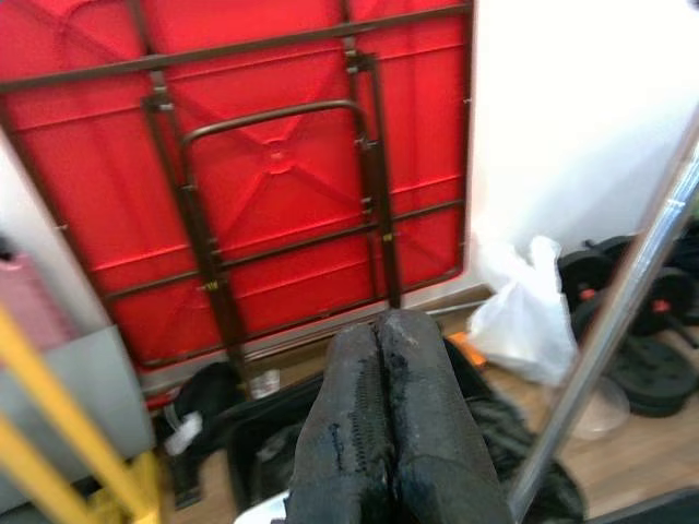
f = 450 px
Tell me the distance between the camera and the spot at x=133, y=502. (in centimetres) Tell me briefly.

88.1 cm, roughly.

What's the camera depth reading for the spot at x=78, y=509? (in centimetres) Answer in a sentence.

The spot at x=78, y=509 sits about 78.1 cm away.

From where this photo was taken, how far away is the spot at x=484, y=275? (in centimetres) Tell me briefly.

Somewhere near 122.1 cm.

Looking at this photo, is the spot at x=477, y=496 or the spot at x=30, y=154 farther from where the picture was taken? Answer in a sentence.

The spot at x=30, y=154 is the more distant one.

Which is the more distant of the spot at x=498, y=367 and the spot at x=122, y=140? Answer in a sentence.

The spot at x=498, y=367 is deeper.

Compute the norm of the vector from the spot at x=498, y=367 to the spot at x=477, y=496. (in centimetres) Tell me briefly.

Roughly 120.5 cm.

